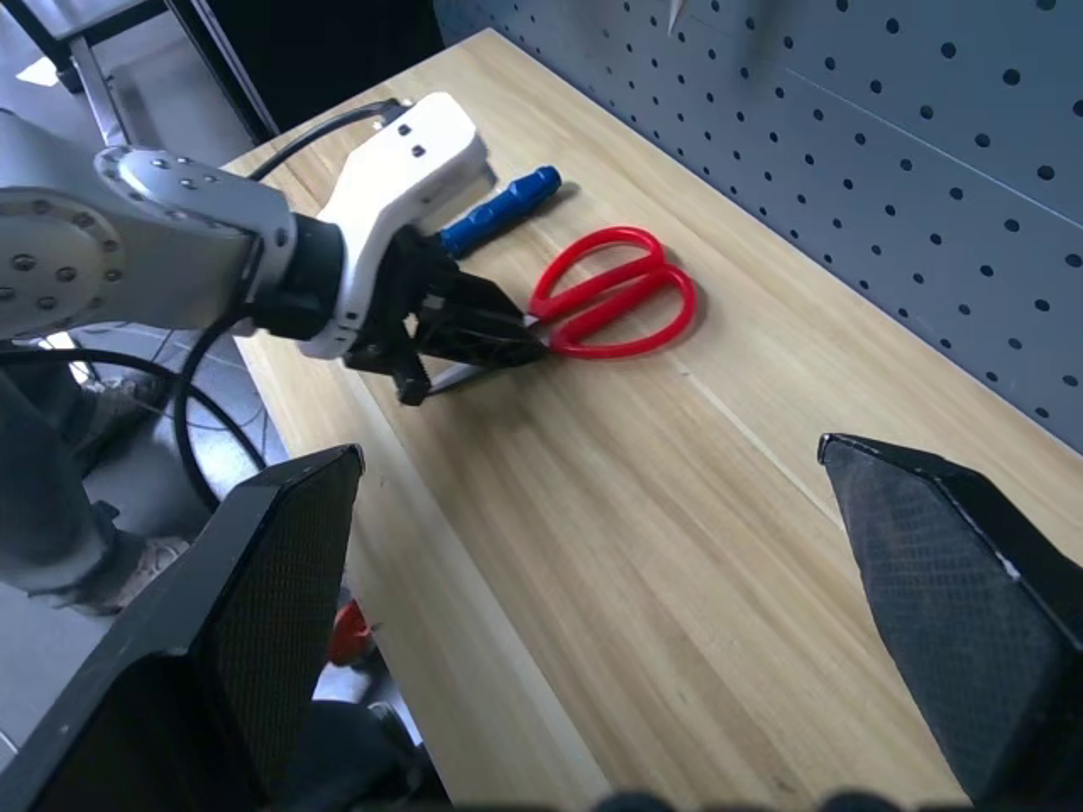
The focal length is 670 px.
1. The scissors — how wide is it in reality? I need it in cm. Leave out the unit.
8.5
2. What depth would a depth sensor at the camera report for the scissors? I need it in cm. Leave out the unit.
37.3
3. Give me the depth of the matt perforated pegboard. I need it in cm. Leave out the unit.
27.2
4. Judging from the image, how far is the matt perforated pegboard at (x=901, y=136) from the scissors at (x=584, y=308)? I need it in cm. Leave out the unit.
16.9
